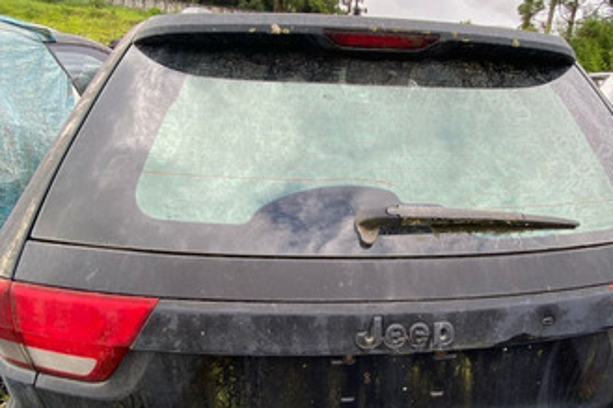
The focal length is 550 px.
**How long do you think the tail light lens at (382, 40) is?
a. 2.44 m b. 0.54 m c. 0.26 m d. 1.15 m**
c

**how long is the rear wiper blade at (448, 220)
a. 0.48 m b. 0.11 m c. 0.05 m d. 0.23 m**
a

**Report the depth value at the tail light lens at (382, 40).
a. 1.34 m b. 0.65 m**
a

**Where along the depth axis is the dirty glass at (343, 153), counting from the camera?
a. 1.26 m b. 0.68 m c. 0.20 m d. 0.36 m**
a

